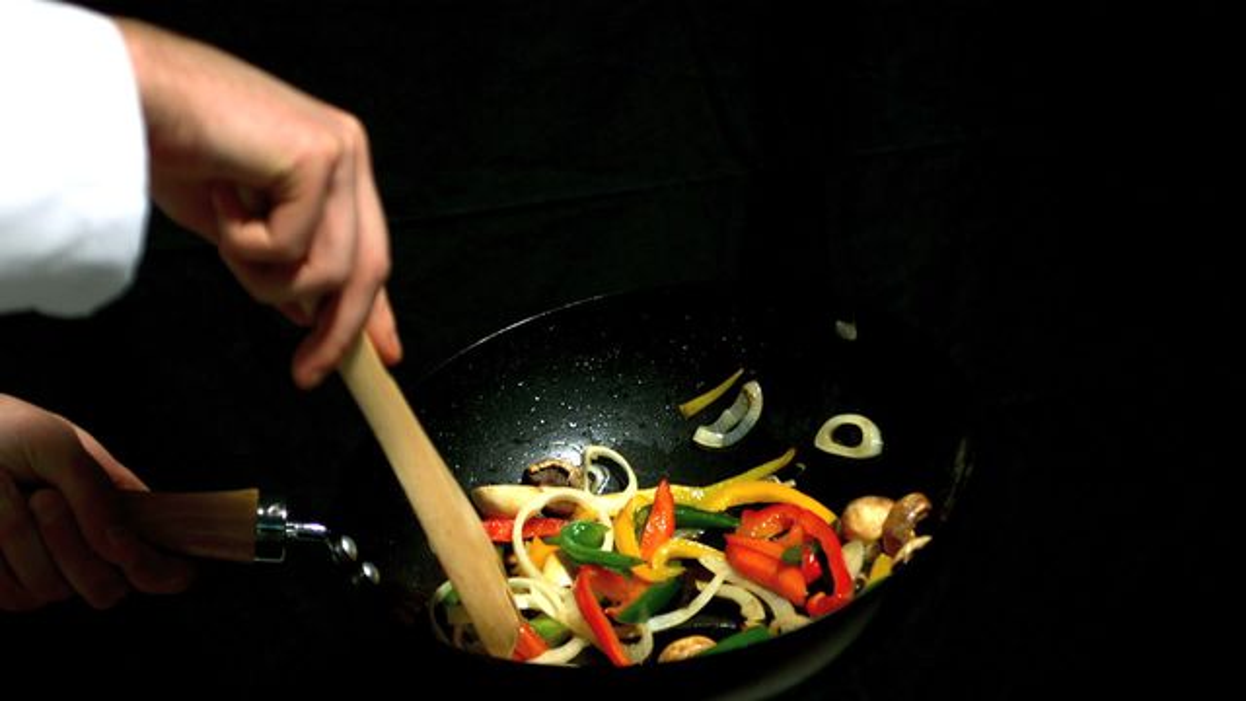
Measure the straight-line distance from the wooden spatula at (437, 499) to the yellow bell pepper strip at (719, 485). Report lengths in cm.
Just about 18.7 cm.
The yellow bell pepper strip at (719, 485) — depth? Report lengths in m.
That's 1.029 m.
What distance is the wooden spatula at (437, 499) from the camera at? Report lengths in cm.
Roughly 89.7 cm from the viewpoint.
